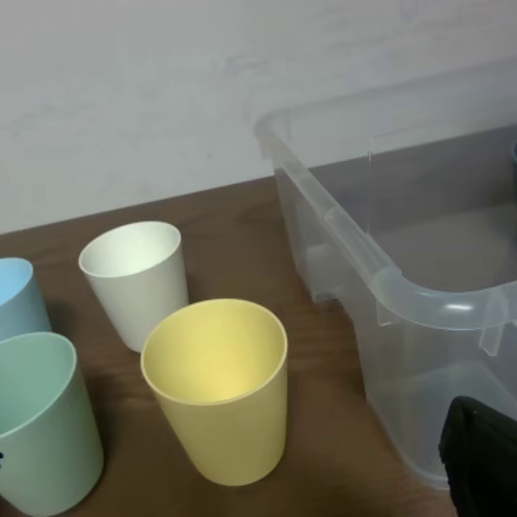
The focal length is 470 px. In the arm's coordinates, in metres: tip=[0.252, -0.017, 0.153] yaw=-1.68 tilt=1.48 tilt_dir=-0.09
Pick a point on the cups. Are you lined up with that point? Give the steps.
Cups: at (214, 453)
Where the gripper would land if lowered vertically: below the picture
Offset right in the picture ≈ -0.019 m
Offset up in the picture ≈ 0.086 m
Picture right, in the arm's axes = (cos(yaw), sin(yaw)) = (cos(-1.68), sin(-1.68)) = (-0.109, -0.994)
Picture up, in the arm's axes = (-sin(yaw), cos(yaw)) = (0.994, -0.109)
Move = offset right * picture right + offset up * picture up = -0.019 * (-0.109, -0.994) + 0.086 * (0.994, -0.109) = (0.088, 0.010) m
New position = tip + move = (0.252, -0.017) + (0.088, 0.010) = (0.340, -0.007) m
Length of the move = sqrt(0.088^2 + 0.010^2) = 0.089 m
Lined up (within 0.02 m)? 0.089 >= 0.02, so no
